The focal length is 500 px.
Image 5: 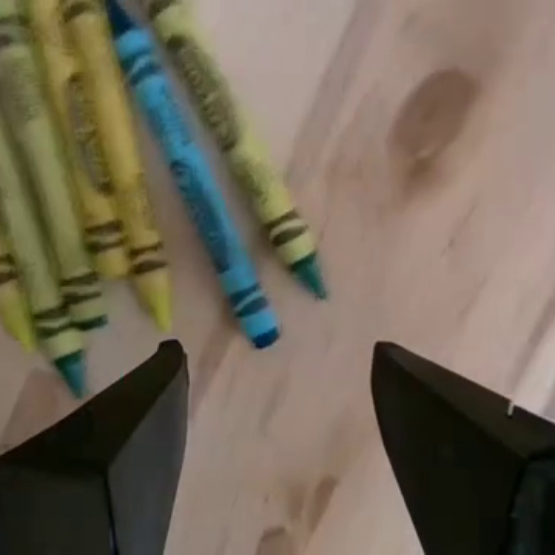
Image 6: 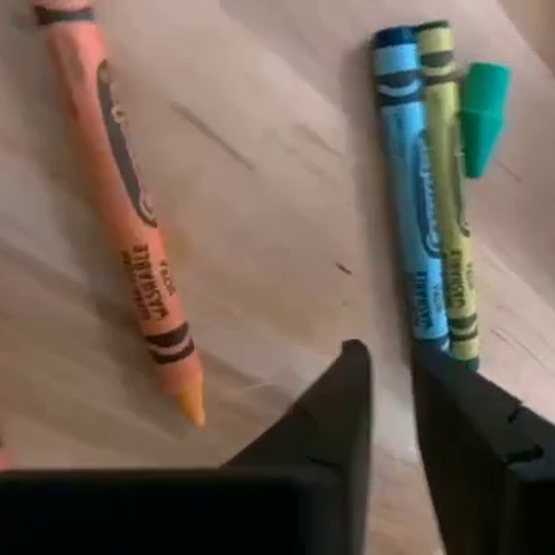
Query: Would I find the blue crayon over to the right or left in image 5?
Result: left
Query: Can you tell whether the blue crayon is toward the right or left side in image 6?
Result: right
